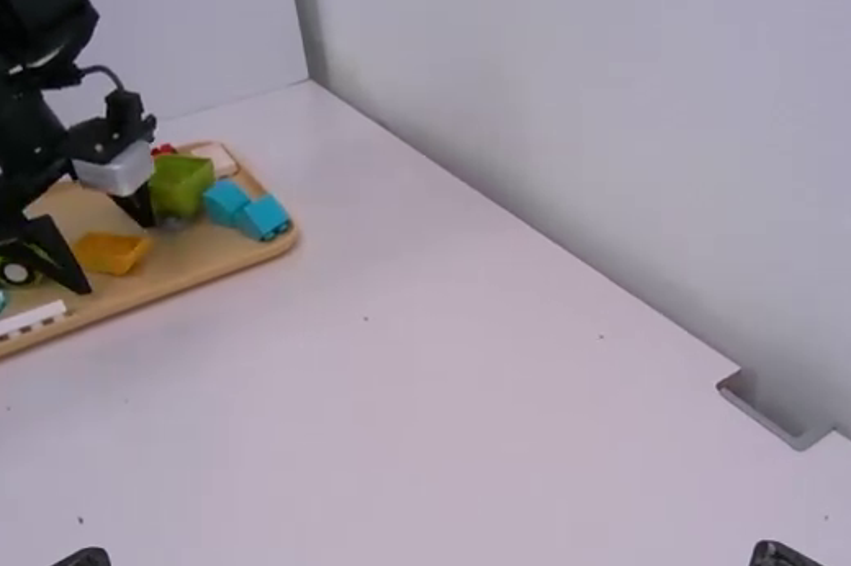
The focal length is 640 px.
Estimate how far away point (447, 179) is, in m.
0.655
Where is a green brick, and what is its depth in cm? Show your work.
Position in the image: (182, 187)
Edges: (149, 187), (208, 187)
Apparent size = 208 - 149 = 59 px
True size ~ 5.2 cm
Depth = focal length * true size / apparent size = 640 * 5.2 / 59 = 56.4 cm
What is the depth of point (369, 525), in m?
0.354
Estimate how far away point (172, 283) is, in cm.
52.6
